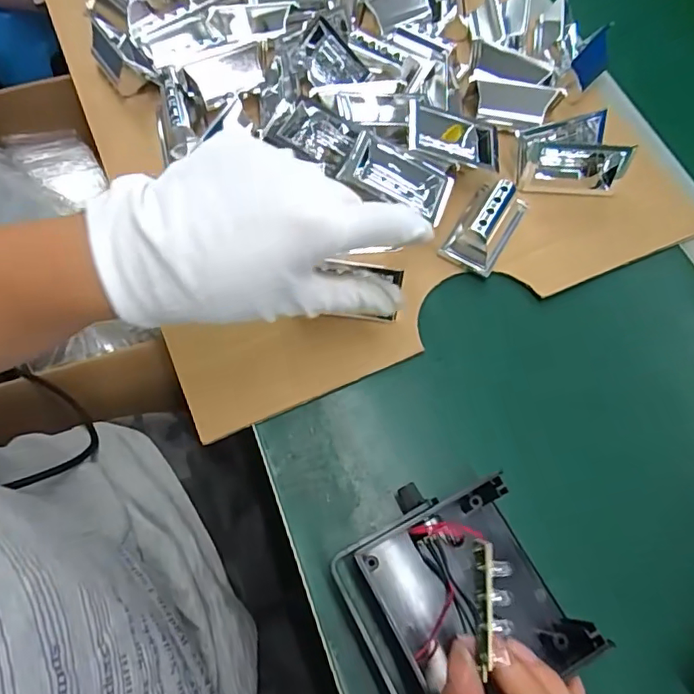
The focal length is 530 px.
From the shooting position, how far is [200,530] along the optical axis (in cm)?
41.6

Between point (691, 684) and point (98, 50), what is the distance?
53.1cm

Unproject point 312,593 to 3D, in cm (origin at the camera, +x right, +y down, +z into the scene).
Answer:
(-1.7, 12.3, 26.6)

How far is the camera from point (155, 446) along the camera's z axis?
458 millimetres

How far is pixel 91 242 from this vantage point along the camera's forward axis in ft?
0.77

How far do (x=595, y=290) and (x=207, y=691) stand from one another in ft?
1.11

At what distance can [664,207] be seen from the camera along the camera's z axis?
361mm

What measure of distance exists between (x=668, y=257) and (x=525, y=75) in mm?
157

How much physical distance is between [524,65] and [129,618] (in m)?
0.42

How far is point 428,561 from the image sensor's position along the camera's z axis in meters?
0.27

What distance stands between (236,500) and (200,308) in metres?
0.24

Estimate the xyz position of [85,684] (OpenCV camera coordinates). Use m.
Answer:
(-0.111, 0.144, 0.227)

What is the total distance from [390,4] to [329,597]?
1.348 feet

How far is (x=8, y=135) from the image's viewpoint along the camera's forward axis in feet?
2.35

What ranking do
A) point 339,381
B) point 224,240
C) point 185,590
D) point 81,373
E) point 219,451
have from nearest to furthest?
point 224,240 < point 339,381 < point 185,590 < point 219,451 < point 81,373

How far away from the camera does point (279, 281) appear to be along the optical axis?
235 mm

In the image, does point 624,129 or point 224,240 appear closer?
point 224,240

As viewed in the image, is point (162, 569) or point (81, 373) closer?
point (162, 569)

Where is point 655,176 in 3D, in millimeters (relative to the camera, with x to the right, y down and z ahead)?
(217, -120, 374)

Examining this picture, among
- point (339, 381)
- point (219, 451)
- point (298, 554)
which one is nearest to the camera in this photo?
point (298, 554)

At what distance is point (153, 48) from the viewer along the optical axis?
0.40 meters

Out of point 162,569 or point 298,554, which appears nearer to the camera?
point 298,554

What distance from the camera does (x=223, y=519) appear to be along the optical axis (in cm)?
43.3
